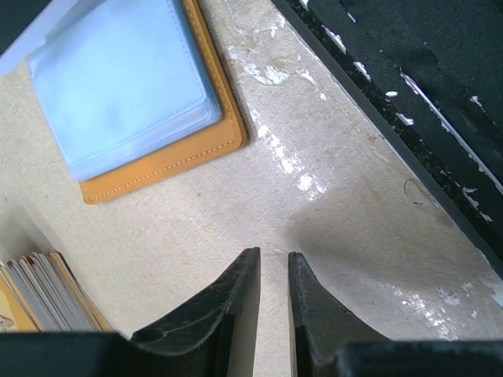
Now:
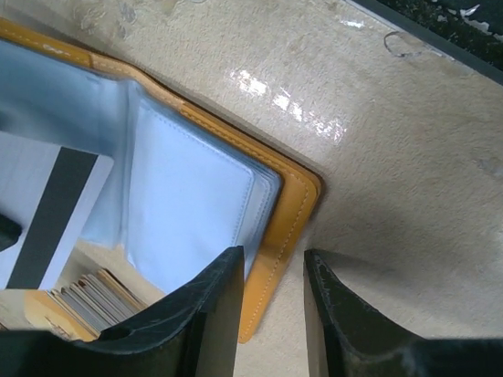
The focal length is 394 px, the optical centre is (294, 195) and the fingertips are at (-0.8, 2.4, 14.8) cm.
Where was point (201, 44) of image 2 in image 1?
[251, 112]
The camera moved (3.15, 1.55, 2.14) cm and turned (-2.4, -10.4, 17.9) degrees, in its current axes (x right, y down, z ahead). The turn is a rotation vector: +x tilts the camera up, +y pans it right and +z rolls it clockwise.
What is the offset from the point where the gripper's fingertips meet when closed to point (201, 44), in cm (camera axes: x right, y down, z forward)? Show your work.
Match in image 1: (251, 112)
Lens distortion: small
With the camera's turn undone = (251, 112) rotated by (2.4, 10.4, -17.9) degrees = (296, 102)
Disparity in x = 296 - 201 = 95 px
Pixels from centre = 296 - 294 = 2 px
Depth = (focal length · move right - pixels from centre · move ahead) / disparity = (394 · 3.15 - 2 · 2.14) / 95 = (1241.1 - 4.28) / 95 = 1236.82 / 95 = 13.0 cm
Right of the camera = (x - centre x) · depth / focal length = (201 - 294) · 13.0 / 394 = -3.1 cm
Down from the camera = (y - centre y) · depth / focal length = (44 - 195) · 13.0 / 394 = -5.0 cm
Offset = (right, down, depth) - fingertips = (-3.1, -5.0, 13.0) - (-0.8, 2.4, 14.8) = (-2.3, -7.4, -1.8) cm
Between the fingers? no
